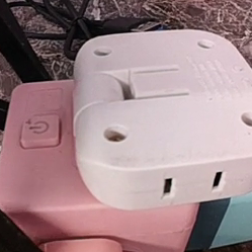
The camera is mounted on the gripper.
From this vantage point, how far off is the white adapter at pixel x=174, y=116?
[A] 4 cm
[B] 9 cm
[B]
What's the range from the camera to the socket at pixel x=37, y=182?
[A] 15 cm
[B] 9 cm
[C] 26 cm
[B]
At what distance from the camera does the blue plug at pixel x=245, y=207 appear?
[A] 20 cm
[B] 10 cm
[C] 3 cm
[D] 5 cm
[B]
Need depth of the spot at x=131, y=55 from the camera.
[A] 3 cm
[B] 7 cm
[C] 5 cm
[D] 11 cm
[D]
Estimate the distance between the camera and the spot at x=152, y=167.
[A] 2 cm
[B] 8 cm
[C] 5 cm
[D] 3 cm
[B]
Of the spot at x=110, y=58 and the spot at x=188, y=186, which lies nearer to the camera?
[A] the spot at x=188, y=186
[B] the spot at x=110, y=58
[A]
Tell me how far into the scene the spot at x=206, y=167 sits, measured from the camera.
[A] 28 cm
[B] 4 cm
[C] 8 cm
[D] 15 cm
[C]
